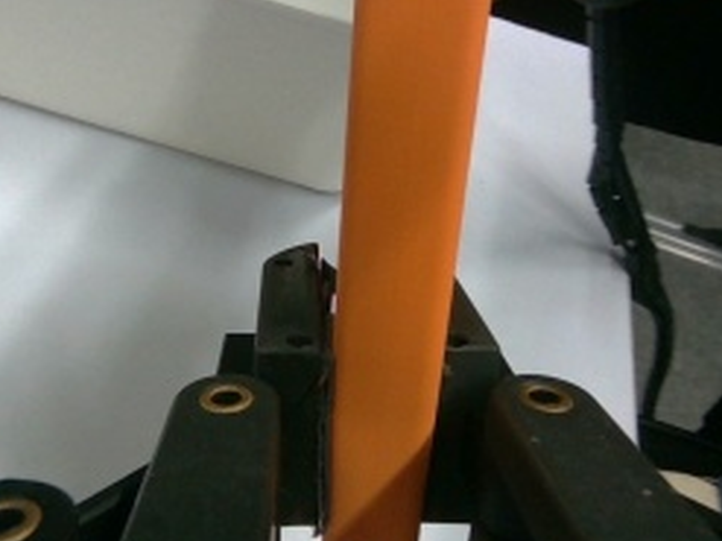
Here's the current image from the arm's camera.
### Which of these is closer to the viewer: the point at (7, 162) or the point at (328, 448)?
Going with the point at (328, 448).

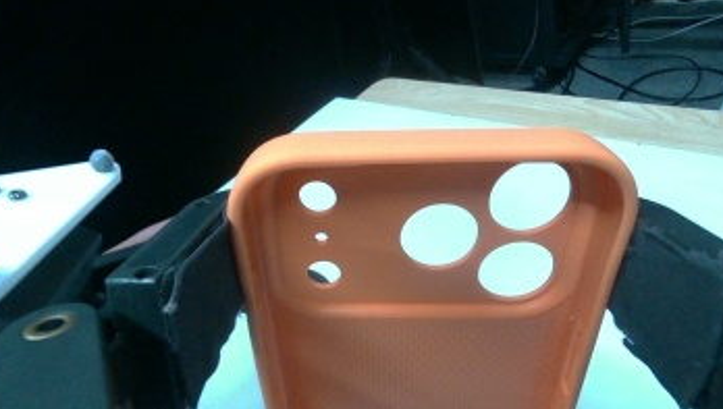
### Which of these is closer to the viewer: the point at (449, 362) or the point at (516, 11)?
Going with the point at (449, 362).

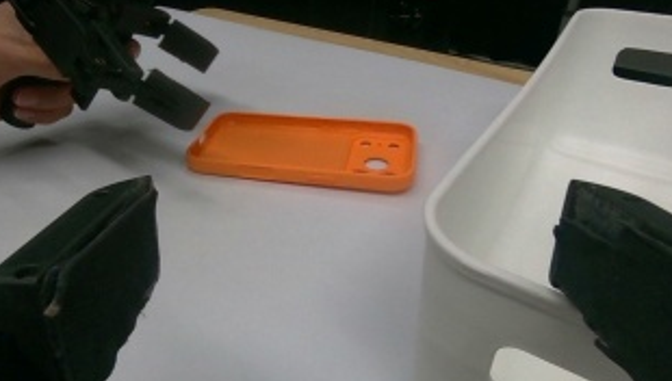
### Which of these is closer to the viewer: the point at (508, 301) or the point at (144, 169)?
Going with the point at (508, 301).

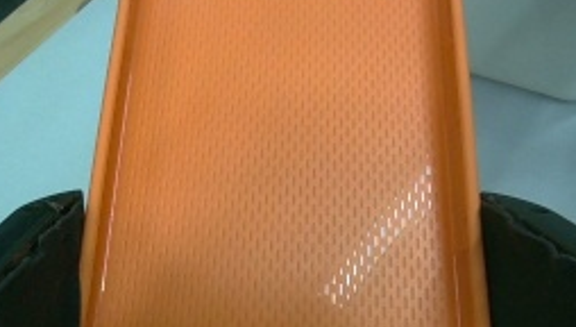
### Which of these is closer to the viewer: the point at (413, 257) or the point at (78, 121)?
Going with the point at (413, 257).

